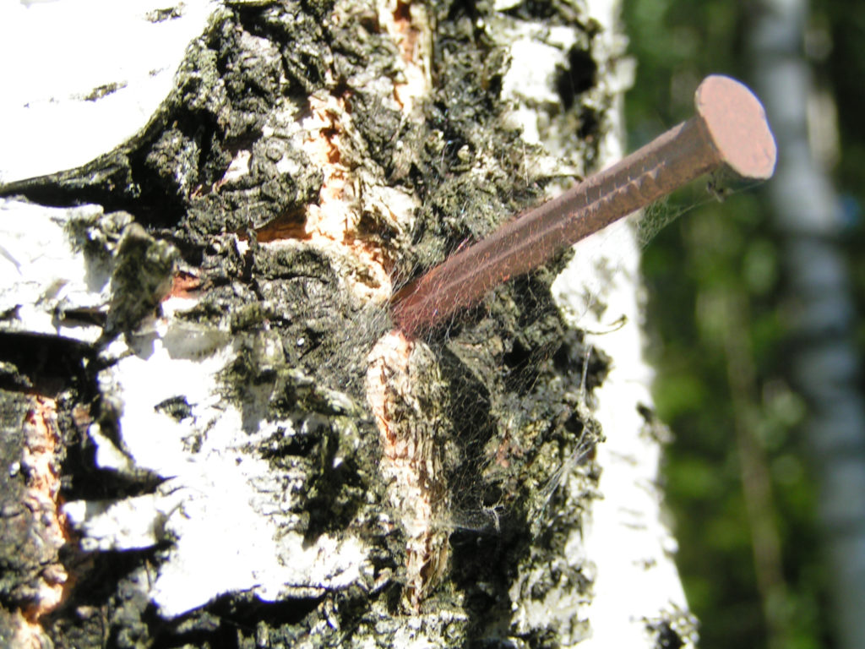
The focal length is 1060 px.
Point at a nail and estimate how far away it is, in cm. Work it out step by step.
Pixel: (599, 203)
Edge pixels: (394, 319), (764, 111)
Span in pixels = √((764 - 394)² + (319 - 111)²) = 424 px
Real span ≈ 4.2 cm
Depth = focal length × real span / span in pixels = 1060 × 4.2 / 424 = 10.5 cm
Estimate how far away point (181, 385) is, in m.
0.106
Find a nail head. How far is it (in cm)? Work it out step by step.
Pixel: (737, 127)
Edge pixels: (709, 76), (766, 178)
Span in pixels = √((766 - 709)² + (178 - 76)²) = 117 px
Real span ≈ 1.1 cm
Depth = focal length × real span / span in pixels = 1060 × 1.1 / 117 = 10.0 cm
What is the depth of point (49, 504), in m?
0.102
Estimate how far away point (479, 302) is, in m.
0.122
